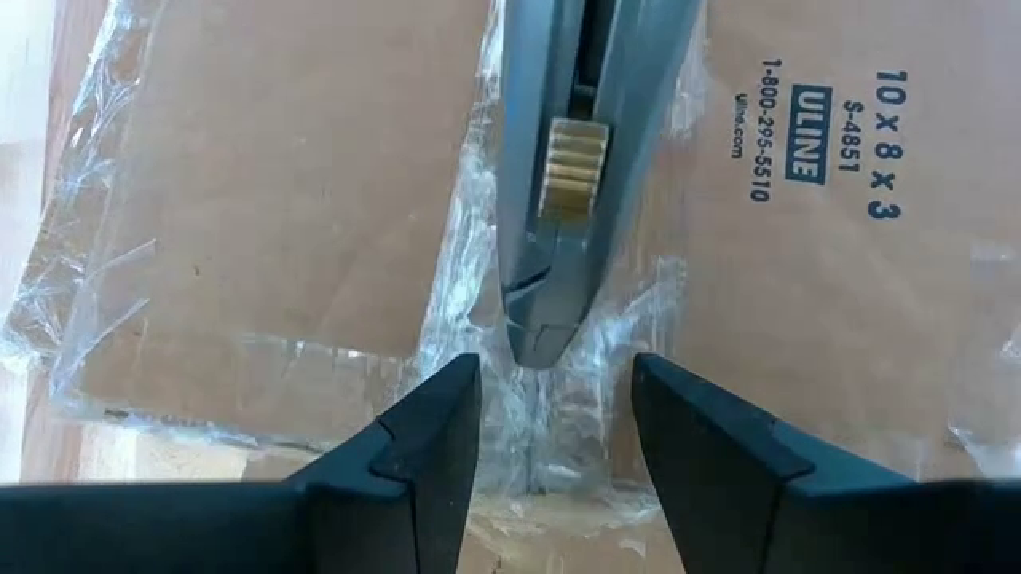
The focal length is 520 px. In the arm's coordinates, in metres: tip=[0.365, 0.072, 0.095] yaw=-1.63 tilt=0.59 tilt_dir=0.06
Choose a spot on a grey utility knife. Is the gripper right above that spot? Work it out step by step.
Grey utility knife: pixel (594, 50)
Going straight down, the gripper lands at: (562, 384)
Error right in the picture: about 0.005 m
Error up in the picture: about 0.041 m
Picture right, in the arm's axes = (cos(yaw), sin(yaw)) = (cos(-1.63), sin(-1.63)) = (-0.059, -0.998)
Picture up, in the arm's axes = (-sin(yaw), cos(yaw)) = (0.998, -0.059)
Move = error right * picture right + error up * picture up = 0.005 * (-0.059, -0.998) + 0.041 * (0.998, -0.059) = (0.041, -0.007) m
New position = tip + move = (0.365, 0.072) + (0.041, -0.007) = (0.406, 0.065) m
Distance to move = sqrt(0.041^2 + (-0.007)^2) = 0.042 m
Lined up (within 0.02 m)? 0.042 >= 0.02, so no
